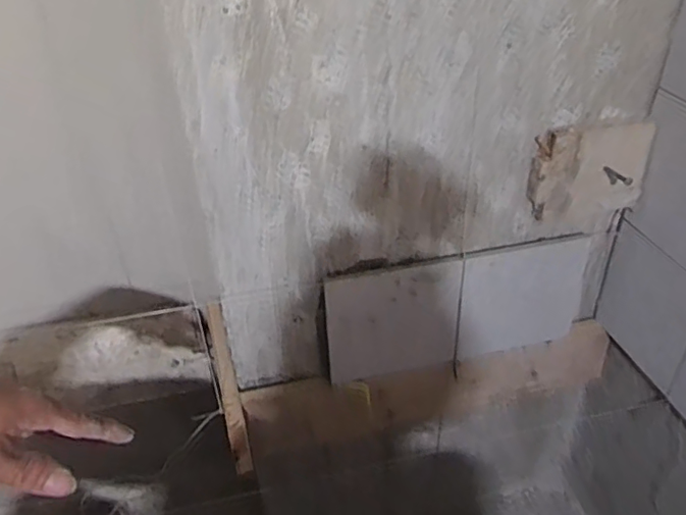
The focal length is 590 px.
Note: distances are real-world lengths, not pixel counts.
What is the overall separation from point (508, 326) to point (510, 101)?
268mm

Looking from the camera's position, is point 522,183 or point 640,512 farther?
point 640,512

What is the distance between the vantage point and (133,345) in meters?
0.819

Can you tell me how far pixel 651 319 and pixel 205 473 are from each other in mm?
704

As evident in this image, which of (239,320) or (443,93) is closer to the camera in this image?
(443,93)

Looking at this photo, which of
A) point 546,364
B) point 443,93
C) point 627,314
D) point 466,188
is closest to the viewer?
point 443,93

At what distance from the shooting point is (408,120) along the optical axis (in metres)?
0.541

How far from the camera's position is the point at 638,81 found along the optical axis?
58.2cm

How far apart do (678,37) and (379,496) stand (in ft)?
2.261

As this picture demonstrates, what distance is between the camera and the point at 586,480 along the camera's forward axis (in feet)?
2.850

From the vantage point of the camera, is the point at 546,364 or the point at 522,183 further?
the point at 546,364

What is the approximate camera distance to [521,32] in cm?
52.1

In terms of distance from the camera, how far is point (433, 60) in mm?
516

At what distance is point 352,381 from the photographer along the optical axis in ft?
2.222

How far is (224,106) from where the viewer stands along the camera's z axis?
50.0 centimetres

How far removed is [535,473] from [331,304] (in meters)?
0.541

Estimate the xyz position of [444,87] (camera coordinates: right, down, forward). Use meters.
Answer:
(0.092, -0.154, 0.534)

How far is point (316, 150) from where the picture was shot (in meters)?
0.538

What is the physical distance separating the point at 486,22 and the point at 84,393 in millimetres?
715

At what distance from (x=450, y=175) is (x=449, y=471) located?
1.645ft

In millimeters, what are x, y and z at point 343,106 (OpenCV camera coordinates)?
(0, -133, 519)

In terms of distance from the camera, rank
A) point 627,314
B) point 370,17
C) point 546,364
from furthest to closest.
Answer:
point 546,364, point 627,314, point 370,17

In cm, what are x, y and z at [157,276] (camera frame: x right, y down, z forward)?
(-24.2, 2.5, 77.2)
